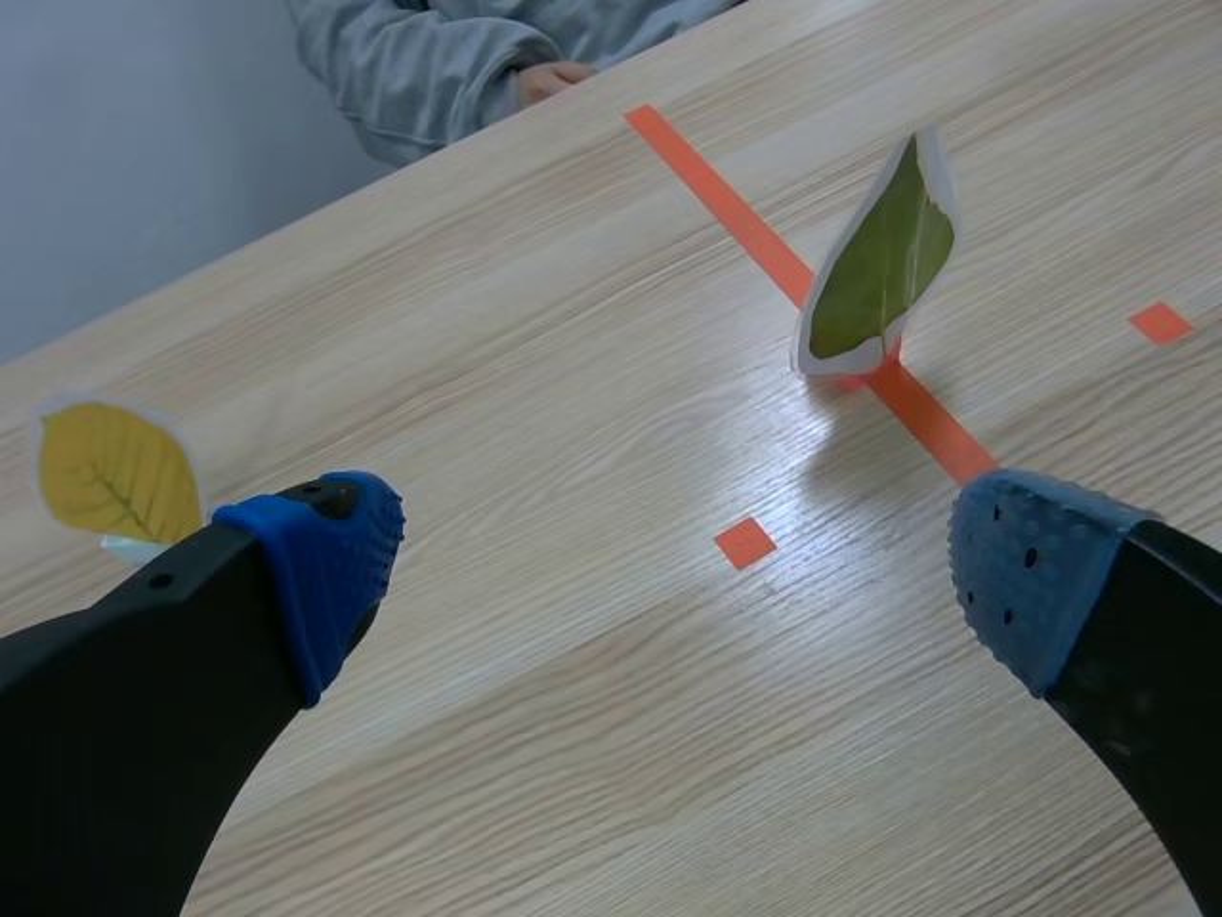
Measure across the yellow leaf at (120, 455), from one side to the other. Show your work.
Real size ≈ 6.1 cm
Edges: (120, 405), (120, 537)
Size in pixels = 537 - 405 = 132 px
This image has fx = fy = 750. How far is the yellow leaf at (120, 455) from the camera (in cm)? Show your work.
Depth = focal length × real size / size in pixels = 750 × 6.1 / 132 = 34.7 cm
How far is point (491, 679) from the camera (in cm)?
32.3
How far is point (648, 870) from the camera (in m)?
0.27
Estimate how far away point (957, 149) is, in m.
0.43
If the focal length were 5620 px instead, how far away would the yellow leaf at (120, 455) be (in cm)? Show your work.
Depth = focal length × real size / size in pixels = 5620 × 6.1 / 132 = 259.7 cm
